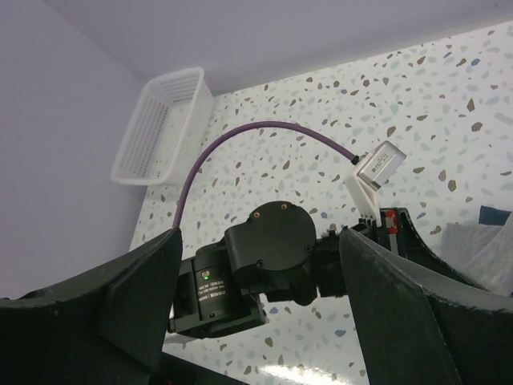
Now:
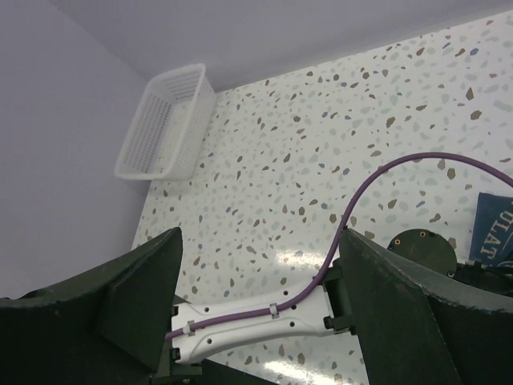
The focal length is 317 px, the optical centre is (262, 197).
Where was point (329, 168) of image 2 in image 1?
[329, 177]
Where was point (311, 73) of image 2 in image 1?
[311, 79]
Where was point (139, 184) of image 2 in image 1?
[135, 188]
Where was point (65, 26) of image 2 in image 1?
[60, 27]
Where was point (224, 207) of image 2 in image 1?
[222, 213]
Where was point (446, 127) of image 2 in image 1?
[446, 138]
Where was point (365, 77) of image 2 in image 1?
[365, 84]
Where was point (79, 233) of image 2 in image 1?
[75, 238]
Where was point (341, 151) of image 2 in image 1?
[341, 160]
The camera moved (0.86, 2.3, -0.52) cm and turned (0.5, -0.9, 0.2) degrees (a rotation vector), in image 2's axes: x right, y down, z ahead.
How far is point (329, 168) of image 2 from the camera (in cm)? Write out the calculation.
Match in image 1: (329, 177)
Lens distortion: small
Corrected for the turn = (329, 177) rotated by (-0.5, 0.9, -0.2) degrees = (334, 179)
Disparity in y = 179 − 168 = 11 px
Pixels from centre = 179 − 197 = -18 px
Depth = (focal length × move down − pixels from centre × move ahead) / disparity = (317 × 2.3 − (-18) × (-0.52)) / 11 = (729.1 − 9.36) / 11 = 719.74 / 11 = 65.4 cm
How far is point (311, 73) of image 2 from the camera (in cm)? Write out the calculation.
Match in image 1: (311, 79)
Lens distortion: small
Corrected for the turn = (311, 79) rotated by (-0.5, 0.9, -0.2) degrees = (316, 82)
Disparity in y = 82 − 73 = 9 px, too small to triangulate
Depth ≈ 77.1 cm
